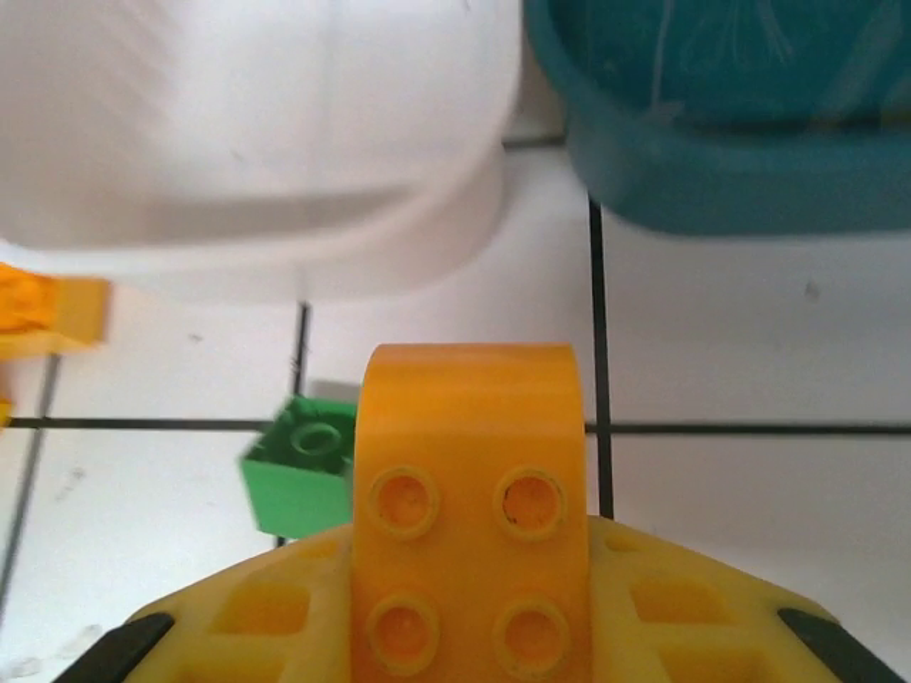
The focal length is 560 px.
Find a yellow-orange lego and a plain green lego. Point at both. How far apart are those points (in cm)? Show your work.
Yellow-orange lego: pixel (470, 548), depth ≈ 7.1 cm
Plain green lego: pixel (295, 468), depth ≈ 14.9 cm
Offset in the image plane ≈ 4.5 cm
Depth offset = 14.9 − 7.1 = 7.8 cm
Distance = √(offset in the image plane² + depth offset²) = √(4.5² + 7.8²) = 9.0 cm
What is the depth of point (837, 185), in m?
0.12
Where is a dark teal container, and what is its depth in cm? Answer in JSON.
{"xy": [722, 164], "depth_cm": 11.5}
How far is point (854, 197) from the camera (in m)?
0.13
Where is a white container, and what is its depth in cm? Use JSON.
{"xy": [315, 157], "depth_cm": 20.9}
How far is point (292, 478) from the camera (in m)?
0.15
